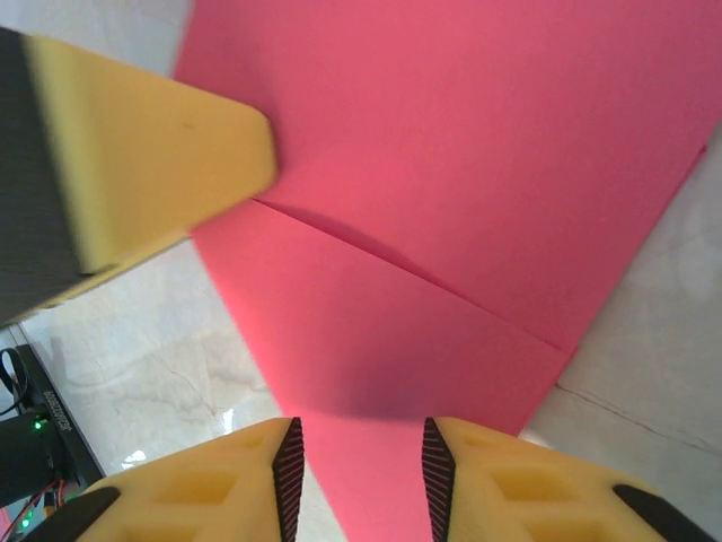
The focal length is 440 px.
- The spot at column 507, row 387 or the spot at column 138, row 164, which one's closer?
- the spot at column 138, row 164
- The spot at column 79, row 239 or the spot at column 445, row 209, which one's closer?
- the spot at column 79, row 239
- The spot at column 50, row 501 or the spot at column 667, row 251, which one's closer?
- the spot at column 667, row 251
- What distance is there between the spot at column 667, row 251 and the spot at column 50, row 501, in centimeters? Round it.
- about 45 centimeters
- the camera and the spot at column 142, row 189 less than 9 centimeters apart? Yes or no?
- yes
